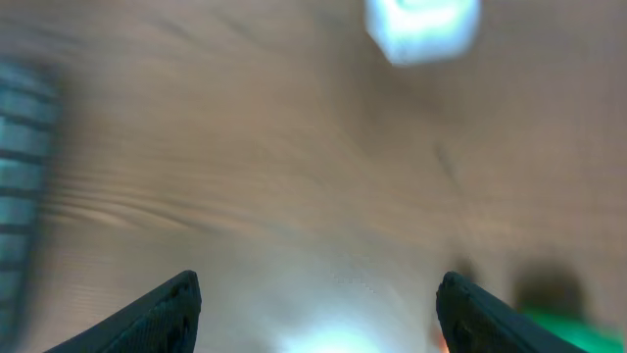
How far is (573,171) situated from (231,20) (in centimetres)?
38.4

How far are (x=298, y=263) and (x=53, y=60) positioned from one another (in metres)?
0.381

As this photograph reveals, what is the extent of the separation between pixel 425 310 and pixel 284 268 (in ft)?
0.459

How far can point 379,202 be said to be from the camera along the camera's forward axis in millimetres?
314

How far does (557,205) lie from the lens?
0.294 metres

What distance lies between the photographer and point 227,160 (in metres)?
0.338

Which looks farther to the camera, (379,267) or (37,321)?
(37,321)

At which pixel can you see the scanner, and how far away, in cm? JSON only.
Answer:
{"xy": [422, 27], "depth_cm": 33.0}

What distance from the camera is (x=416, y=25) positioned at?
33.0cm

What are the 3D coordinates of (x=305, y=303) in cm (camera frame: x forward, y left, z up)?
(31.1, 1.1, -12.4)

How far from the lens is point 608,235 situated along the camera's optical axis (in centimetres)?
28.6

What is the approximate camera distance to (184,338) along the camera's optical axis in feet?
0.287

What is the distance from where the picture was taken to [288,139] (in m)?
0.333

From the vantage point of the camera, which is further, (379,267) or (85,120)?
(85,120)

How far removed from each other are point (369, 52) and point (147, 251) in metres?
0.316

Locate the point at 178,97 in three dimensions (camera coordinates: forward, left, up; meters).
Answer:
(0.354, 0.153, 0.088)

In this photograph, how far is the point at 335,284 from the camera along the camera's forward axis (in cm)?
30.9

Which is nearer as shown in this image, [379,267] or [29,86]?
[379,267]
